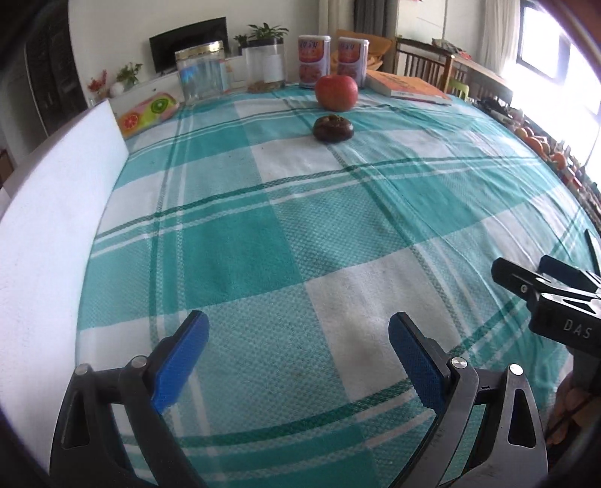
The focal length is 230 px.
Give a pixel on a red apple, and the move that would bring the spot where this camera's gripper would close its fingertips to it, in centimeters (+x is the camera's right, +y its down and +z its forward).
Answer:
[335,91], offset (5.4, -25.7, 14.0)

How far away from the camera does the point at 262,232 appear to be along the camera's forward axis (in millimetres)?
160

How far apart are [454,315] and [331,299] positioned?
0.269 feet

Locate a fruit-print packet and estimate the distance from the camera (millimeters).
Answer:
[148, 113], 295 millimeters

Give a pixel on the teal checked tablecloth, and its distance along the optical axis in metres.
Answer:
(286,240), 0.155 metres

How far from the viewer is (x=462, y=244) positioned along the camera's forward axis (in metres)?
0.152

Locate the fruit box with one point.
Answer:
[49,225]

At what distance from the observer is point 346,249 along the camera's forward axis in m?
0.152

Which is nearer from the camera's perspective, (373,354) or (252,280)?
(373,354)

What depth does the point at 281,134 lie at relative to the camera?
0.250 metres

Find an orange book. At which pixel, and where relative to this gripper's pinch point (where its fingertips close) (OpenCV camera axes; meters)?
(408, 88), offset (0.239, -0.380, 0.241)

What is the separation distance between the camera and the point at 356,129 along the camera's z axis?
0.863 ft

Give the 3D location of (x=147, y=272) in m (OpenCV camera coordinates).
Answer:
(-0.108, 0.017, 0.141)

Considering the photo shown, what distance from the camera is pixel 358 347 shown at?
0.370 ft

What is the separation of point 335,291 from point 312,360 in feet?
0.140

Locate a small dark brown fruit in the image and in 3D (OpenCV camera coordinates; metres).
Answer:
(332,128), at (0.038, -0.128, 0.222)

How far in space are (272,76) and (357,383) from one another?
0.479m

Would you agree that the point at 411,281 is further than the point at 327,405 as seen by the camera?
Yes

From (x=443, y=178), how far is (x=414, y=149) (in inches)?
2.22

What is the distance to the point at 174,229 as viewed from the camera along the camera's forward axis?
0.541 feet

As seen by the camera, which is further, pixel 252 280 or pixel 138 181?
pixel 138 181

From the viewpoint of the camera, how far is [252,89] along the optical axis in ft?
1.236

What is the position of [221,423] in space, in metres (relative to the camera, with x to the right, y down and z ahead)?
(-0.039, 0.089, 0.088)
